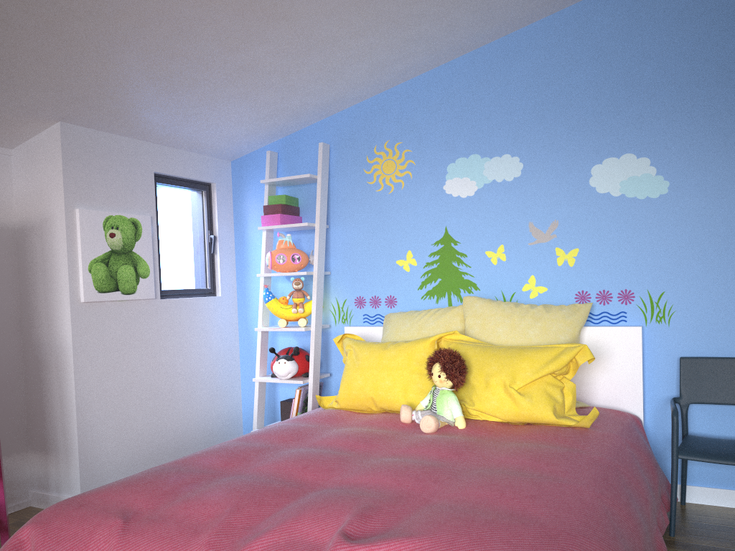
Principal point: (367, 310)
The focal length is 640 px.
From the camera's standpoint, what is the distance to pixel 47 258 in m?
3.02

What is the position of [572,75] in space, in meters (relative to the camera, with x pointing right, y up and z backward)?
(0.98, 1.12, -3.03)

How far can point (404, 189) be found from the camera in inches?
136

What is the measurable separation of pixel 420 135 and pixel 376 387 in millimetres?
1430

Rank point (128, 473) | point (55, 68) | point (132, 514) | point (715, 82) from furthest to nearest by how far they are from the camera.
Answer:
point (128, 473) → point (715, 82) → point (55, 68) → point (132, 514)

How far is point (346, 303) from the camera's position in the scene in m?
3.67

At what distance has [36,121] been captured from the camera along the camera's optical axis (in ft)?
9.43

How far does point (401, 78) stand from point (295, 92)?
579 millimetres

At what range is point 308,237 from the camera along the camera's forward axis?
376 centimetres

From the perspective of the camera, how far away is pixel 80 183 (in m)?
3.02

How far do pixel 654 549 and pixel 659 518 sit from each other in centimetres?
27

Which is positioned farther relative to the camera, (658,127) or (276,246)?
(276,246)

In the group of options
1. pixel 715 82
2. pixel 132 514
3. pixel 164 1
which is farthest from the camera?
pixel 715 82

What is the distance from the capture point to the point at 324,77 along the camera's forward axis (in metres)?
3.13

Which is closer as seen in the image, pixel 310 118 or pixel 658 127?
pixel 658 127

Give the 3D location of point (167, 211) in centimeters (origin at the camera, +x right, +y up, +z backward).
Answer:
(-113, 56, -360)

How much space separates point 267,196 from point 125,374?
1276 mm

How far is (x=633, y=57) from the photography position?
290cm

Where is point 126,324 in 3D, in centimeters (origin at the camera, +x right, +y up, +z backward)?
(-123, -7, -325)

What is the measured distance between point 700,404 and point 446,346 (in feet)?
3.89

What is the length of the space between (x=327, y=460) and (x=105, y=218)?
1822mm

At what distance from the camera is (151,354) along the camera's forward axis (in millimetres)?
3400

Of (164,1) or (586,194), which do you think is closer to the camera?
(164,1)
